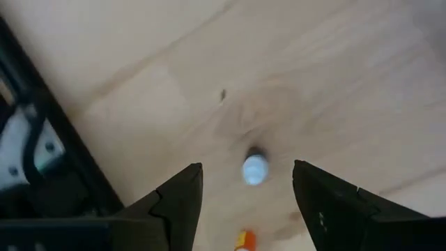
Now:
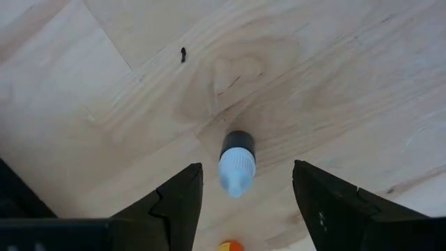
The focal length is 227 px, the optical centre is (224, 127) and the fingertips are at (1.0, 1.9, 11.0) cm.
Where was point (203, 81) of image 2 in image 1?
[234, 112]
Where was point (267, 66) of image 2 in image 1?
[278, 105]
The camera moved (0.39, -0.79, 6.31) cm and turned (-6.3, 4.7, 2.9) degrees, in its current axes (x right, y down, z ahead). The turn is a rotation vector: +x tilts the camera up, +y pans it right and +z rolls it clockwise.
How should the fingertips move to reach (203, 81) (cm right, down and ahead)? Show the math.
Match in image 1: (234, 112)
Lens distortion: small, but the point shifts too little to triangulate reliably
Depth ≈ 12.7 cm
Right of the camera = (x - centre x) · depth / focal length = (203 - 224) · 12.7 / 227 = -1.2 cm
Down from the camera = (y - centre y) · depth / focal length = (81 - 127) · 12.7 / 227 = -2.6 cm
From the fingertips = (right, down, depth) - fingertips = (-1.2, -2.6, 12.7) - (1.0, 1.9, 11.0) = (-2.2, -4.5, 1.7) cm
Is that point where the fingertips would close? no
